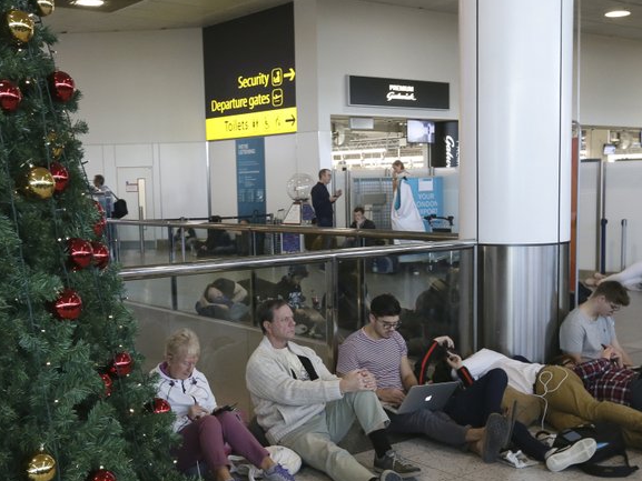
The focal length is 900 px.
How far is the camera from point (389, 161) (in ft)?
60.6

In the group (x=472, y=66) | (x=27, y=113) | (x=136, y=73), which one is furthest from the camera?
(x=136, y=73)

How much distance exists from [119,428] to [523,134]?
192 inches

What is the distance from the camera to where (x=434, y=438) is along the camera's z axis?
217 inches

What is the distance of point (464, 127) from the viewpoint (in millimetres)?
7059

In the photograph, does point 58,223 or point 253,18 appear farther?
point 253,18

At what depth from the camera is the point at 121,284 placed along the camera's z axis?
3.02 m

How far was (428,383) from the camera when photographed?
577cm

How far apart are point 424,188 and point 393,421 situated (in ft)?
34.7

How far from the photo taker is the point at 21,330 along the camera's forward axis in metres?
2.44

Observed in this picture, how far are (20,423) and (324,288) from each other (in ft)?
12.6

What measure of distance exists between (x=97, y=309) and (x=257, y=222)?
46.5 feet

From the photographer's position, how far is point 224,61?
707 inches

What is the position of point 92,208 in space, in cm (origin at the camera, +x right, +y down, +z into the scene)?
(-74, -10, 291)

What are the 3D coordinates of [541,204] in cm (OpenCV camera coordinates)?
(169, -27, 692)

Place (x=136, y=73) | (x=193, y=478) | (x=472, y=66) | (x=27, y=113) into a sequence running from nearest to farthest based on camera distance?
(x=27, y=113) < (x=193, y=478) < (x=472, y=66) < (x=136, y=73)

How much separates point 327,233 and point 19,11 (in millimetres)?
6357

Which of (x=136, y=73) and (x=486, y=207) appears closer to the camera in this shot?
(x=486, y=207)

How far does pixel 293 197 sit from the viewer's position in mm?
15506

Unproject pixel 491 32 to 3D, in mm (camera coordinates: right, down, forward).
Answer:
(1266, -1546, 6756)

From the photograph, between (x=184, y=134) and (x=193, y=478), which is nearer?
(x=193, y=478)

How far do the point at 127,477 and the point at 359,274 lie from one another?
12.6ft

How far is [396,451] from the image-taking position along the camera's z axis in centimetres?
545
